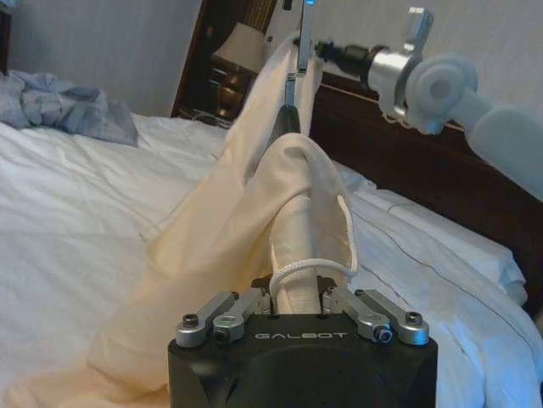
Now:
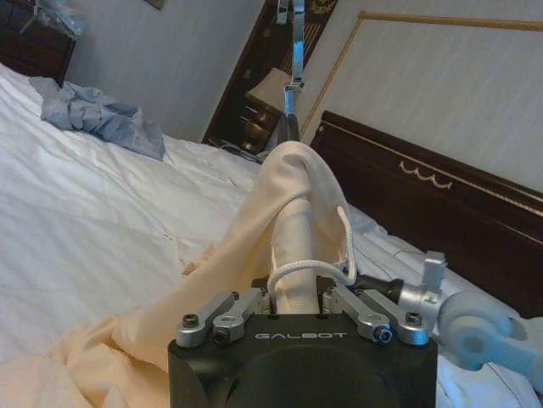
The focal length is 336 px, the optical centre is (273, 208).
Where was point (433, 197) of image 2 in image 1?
[418, 145]
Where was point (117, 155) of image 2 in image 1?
[88, 149]
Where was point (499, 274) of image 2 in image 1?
[489, 215]
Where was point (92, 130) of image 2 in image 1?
[53, 124]
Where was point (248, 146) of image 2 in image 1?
[222, 113]
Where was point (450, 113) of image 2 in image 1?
[430, 54]
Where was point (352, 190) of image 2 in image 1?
[336, 147]
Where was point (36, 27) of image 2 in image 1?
out of view
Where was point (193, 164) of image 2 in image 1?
[170, 144]
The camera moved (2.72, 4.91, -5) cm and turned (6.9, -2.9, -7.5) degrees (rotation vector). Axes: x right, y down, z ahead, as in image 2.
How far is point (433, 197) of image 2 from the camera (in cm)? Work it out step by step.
Match in image 1: (418, 145)
Lens distortion: small
Corrected for the turn = (418, 145) rotated by (-6.9, 2.9, 7.5) degrees = (441, 206)
Parallax in y = 206 - 197 = 9 px, too small to triangulate
Depth by eye ~ 187.6 cm
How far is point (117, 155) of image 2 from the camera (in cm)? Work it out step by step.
Match in image 1: (88, 149)
Lens distortion: small
Corrected for the turn = (88, 149) rotated by (-6.9, 2.9, 7.5) degrees = (119, 169)
Parallax in y = 169 - 155 = 14 px
Pixels from centre = 169 - 208 = -39 px
Depth = (focal length * move down - pixels from centre * move ahead) / parallax = (336 * 4.91 - (-39) * (-5)) / 14 = (1649.76 - 195) / 14 = 1454.76 / 14 = 103.9 cm
